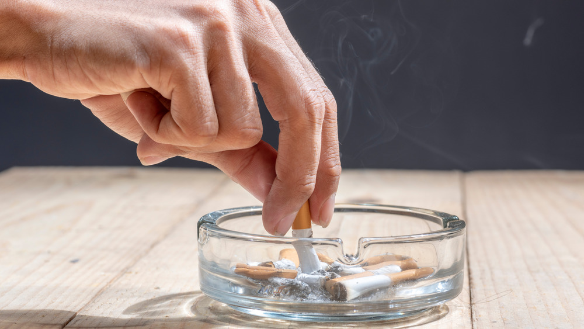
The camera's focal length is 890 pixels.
<question>Jaw opening for the cigarette butt at (370,282)? Reply in plain English.</question>
<answer>Something like 0.3 inches.</answer>
<question>what length is the ashtray rim
Reply in plain English.</question>
<answer>Estimated 4.6 inches.</answer>
<question>Bigger object, the cigarette butt at (370,282) or the clear glass ashtray at (347,257)? answer pls
Reply in plain English.</question>
<answer>I think the clear glass ashtray.</answer>
